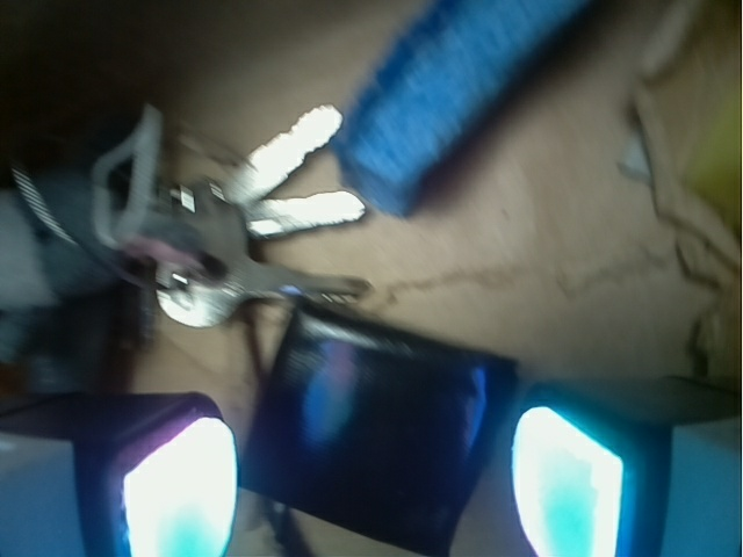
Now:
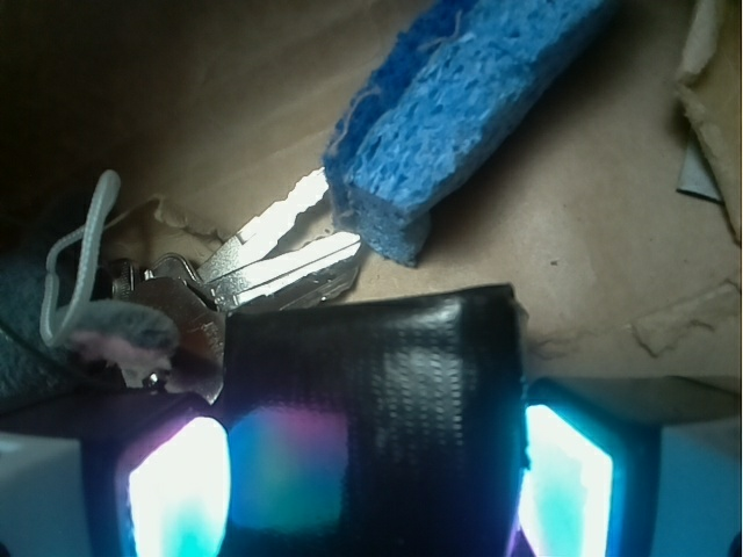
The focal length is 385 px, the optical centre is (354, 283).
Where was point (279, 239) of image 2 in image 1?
[289, 174]
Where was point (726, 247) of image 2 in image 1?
[646, 218]
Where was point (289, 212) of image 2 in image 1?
[297, 149]
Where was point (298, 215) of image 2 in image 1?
[307, 154]
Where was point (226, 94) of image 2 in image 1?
[250, 33]
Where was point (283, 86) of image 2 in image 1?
[301, 31]
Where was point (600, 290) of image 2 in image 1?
[537, 239]
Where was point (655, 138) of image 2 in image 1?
[610, 118]
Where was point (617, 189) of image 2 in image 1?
[568, 159]
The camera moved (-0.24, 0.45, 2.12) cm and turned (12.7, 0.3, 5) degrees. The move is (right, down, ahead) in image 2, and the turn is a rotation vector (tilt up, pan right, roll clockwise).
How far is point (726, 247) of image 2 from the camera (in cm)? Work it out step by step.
Same point in image 1: (646, 218)
Lens distortion: too large to triangulate
Depth by eye: about 6.1 cm
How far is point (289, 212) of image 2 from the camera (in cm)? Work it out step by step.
Same point in image 1: (297, 149)
Lens distortion: small
Corrected for the turn = (297, 149) rotated by (-12.7, -0.3, -5) degrees = (290, 244)
Shift in y = 244 - 212 = 32 px
Pixels from centre = 244 - 283 = -39 px
Depth = (focal length * move down - pixels from centre * move ahead) / shift = (385 * 0.45 - (-39) * 2.12) / 32 = (173.25 - (-82.68)) / 32 = 255.93 / 32 = 8.0 cm
